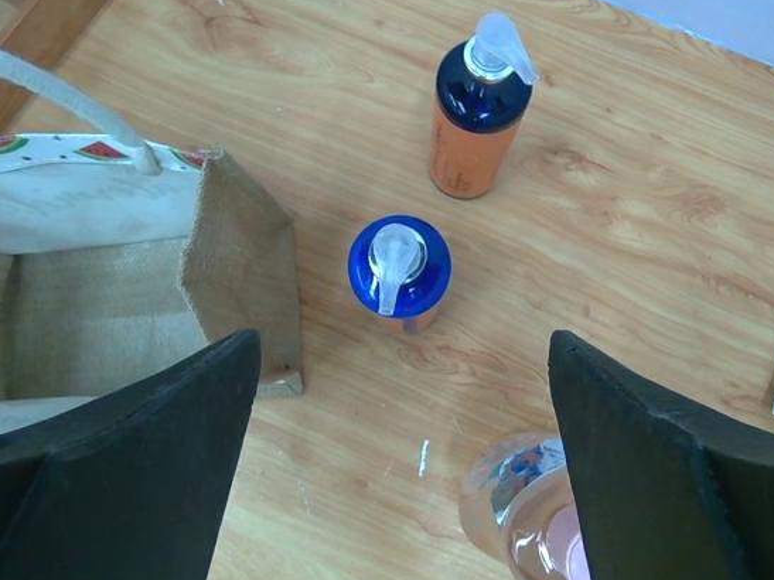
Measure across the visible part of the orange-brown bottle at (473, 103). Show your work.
Actual size ≈ 5.1 cm
Endpoints: (436, 87), (518, 122)
Size in the image = √((518 − 436)² + (122 − 87)²) = 89 px
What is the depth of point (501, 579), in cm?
38.8
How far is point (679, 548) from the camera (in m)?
0.07
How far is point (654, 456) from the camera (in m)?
0.08
